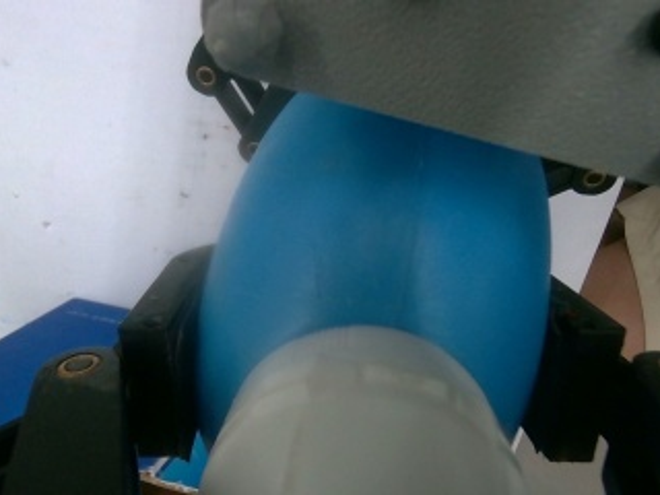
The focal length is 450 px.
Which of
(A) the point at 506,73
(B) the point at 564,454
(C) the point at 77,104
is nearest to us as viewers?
(A) the point at 506,73

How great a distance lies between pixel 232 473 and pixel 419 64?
5.0cm

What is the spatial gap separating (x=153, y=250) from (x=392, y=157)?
31.4 cm

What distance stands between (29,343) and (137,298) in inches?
3.49

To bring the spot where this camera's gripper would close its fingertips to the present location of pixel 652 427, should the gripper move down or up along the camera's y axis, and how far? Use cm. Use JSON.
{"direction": "down", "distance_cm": 1.7}

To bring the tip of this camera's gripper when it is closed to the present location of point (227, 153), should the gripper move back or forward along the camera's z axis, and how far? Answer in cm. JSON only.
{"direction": "forward", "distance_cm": 21.2}

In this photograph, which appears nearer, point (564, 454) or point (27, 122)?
point (564, 454)

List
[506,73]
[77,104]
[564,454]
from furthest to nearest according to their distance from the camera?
1. [77,104]
2. [564,454]
3. [506,73]

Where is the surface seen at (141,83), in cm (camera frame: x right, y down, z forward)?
(-13.6, -11.8, 31.3)

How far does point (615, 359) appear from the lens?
3.00 inches

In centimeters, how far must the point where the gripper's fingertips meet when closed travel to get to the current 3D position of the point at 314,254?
4.4

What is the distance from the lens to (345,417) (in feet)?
0.17

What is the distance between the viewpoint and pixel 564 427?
3.08 inches

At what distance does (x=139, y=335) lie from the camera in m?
0.07

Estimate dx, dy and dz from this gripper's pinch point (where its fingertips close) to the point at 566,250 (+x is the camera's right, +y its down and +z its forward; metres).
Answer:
(0.172, -0.005, 0.229)

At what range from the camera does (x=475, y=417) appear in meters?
0.06

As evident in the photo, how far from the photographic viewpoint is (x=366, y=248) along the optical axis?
7.0 centimetres

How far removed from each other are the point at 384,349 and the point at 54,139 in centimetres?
35.3

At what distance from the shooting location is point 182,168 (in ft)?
1.08

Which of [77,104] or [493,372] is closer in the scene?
[493,372]

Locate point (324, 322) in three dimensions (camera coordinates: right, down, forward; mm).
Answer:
(-1, 11, 68)

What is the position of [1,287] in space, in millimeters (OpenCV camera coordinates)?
(-279, 34, 360)

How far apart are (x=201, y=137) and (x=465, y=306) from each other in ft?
0.95

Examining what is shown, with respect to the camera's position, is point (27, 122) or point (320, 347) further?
point (27, 122)

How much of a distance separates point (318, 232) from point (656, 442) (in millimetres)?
54

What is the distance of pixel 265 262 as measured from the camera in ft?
0.24

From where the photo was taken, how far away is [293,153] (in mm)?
76
